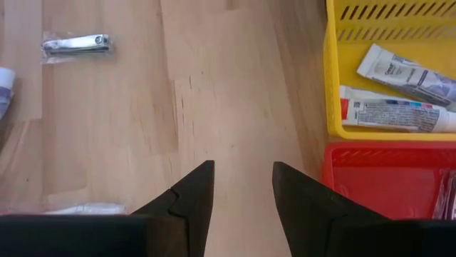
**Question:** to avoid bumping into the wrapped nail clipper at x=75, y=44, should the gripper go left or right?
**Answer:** right

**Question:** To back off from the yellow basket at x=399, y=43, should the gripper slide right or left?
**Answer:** left

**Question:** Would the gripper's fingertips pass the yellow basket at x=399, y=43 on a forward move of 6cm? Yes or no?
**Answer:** no

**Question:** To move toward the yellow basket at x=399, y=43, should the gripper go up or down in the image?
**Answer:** up

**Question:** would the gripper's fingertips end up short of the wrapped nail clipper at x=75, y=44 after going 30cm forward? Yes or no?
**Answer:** no

